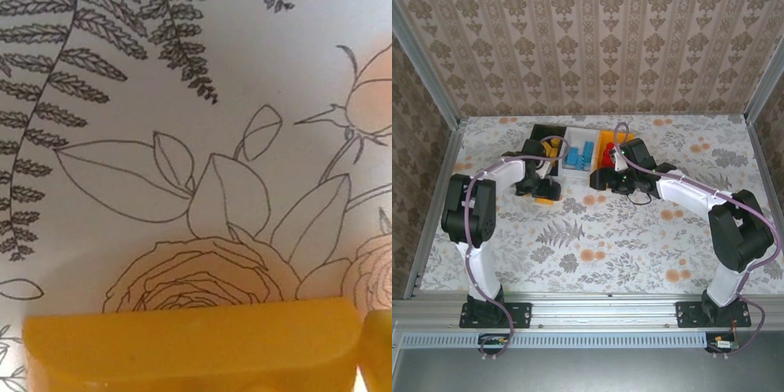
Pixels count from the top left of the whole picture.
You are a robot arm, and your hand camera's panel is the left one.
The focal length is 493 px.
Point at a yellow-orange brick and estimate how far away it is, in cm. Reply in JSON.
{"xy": [204, 370], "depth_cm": 7.6}
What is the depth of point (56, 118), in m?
0.09
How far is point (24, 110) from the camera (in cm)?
8.4
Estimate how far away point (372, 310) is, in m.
0.09
